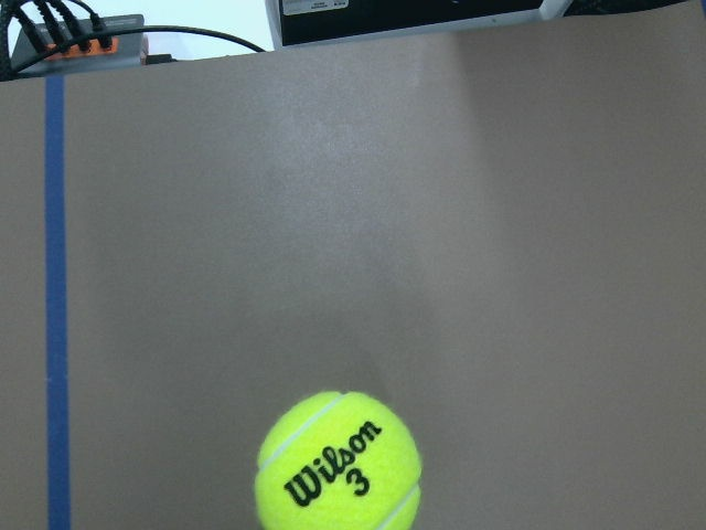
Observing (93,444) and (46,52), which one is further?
(46,52)

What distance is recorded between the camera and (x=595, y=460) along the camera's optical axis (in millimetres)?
256

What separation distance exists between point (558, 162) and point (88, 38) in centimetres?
32.6

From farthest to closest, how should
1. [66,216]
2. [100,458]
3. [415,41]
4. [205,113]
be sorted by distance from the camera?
[415,41], [205,113], [66,216], [100,458]

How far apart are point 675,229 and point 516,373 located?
0.128m

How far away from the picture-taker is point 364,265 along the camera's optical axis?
27.2cm

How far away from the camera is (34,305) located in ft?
0.840

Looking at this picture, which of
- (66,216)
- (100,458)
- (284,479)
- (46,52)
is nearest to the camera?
(284,479)

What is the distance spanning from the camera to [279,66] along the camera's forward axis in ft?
0.979

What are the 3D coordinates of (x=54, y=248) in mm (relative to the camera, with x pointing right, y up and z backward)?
(-155, 7, -264)

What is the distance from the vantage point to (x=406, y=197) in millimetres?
284

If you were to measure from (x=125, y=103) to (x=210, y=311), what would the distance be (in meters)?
0.130

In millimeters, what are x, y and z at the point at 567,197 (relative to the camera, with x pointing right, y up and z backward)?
(122, 38, -290)

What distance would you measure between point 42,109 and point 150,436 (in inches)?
7.42

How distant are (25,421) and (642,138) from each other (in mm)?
367

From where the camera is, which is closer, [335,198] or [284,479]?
[284,479]

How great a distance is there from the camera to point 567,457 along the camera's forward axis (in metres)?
0.255

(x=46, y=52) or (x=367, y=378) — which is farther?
(x=46, y=52)

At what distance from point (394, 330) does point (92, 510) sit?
0.544 ft

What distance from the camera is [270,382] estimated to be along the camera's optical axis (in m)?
0.254

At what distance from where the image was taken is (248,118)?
0.289 metres

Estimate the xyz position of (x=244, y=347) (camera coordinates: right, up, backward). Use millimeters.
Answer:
(-55, -43, -258)

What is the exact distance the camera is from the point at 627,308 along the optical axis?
0.277m
